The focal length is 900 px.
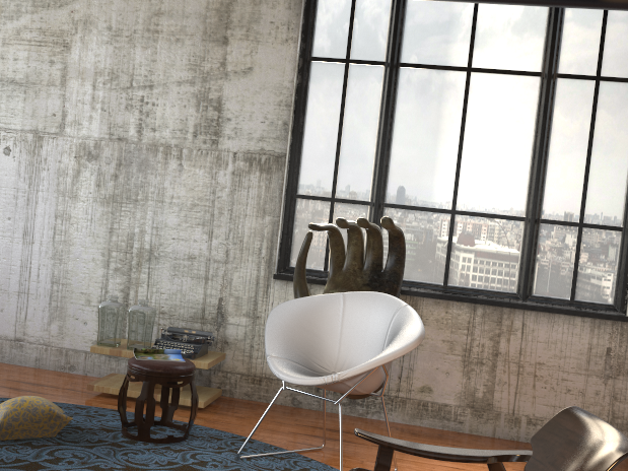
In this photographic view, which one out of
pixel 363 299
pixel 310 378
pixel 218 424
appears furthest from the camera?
pixel 218 424

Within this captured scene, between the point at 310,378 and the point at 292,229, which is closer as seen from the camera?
the point at 310,378

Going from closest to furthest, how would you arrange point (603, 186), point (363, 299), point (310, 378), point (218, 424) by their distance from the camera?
point (310, 378) < point (363, 299) < point (218, 424) < point (603, 186)

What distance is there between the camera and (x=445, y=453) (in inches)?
151

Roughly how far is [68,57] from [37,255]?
62.2 inches

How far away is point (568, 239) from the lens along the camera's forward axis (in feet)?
21.3

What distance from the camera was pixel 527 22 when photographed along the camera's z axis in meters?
6.50

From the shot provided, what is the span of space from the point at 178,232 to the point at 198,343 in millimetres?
924

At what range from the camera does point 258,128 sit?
6732 mm

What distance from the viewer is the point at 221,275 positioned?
6801mm

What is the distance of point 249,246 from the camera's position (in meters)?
6.76

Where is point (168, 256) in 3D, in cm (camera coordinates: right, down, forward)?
(-112, 16, 687)

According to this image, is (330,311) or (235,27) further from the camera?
(235,27)

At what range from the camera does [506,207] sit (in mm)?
6551

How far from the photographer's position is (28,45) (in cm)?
702

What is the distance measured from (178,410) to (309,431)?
3.08 ft

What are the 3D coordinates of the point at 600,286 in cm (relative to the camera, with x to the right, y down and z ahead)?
(201, 36, 646)

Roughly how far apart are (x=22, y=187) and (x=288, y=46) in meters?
2.39

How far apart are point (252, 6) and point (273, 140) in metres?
1.02

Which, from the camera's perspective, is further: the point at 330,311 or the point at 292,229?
the point at 292,229

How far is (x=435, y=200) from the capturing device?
6.63 m

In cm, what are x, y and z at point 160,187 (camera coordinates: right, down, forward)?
(-118, -37, 687)

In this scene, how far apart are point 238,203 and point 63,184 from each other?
4.71 ft
